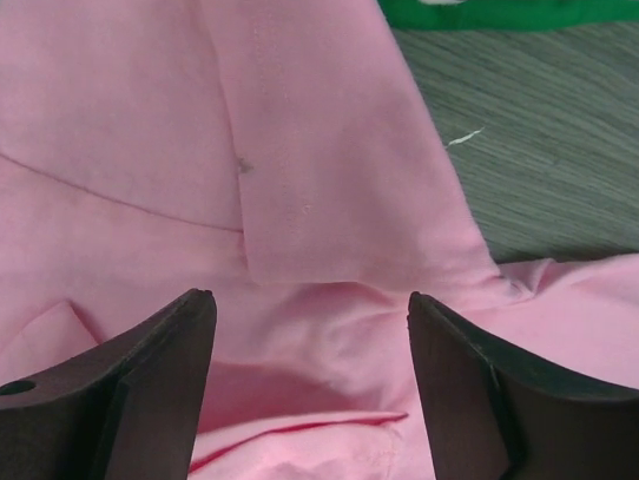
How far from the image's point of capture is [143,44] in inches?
6.01

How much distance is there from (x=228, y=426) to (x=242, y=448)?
12mm

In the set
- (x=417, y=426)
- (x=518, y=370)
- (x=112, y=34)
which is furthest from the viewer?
(x=417, y=426)

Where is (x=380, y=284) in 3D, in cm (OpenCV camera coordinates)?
(2.4, 1.8, 18.3)

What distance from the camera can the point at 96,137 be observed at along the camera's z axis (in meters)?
0.155

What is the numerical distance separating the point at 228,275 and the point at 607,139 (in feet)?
0.557

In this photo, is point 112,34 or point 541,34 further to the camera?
point 541,34

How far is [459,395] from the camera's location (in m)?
0.097

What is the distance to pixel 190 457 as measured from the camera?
121 millimetres

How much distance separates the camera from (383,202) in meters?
0.170

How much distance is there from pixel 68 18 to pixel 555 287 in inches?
8.38

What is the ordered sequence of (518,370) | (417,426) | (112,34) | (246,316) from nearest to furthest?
1. (518,370)
2. (112,34)
3. (246,316)
4. (417,426)

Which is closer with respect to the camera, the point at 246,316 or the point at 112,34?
the point at 112,34

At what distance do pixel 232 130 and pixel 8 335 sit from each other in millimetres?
108

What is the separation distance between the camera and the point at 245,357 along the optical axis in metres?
0.182

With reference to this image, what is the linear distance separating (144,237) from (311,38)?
3.50 inches

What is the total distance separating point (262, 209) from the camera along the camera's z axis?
0.172 metres

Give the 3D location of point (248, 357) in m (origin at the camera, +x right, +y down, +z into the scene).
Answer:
(-0.028, 0.047, 0.182)

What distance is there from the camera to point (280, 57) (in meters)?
0.152

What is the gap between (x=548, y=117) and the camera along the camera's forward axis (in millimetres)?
190

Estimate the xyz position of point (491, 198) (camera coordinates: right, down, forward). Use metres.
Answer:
(0.071, -0.017, 0.192)

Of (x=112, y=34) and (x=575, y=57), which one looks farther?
(x=575, y=57)

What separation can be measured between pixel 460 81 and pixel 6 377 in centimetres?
20.1
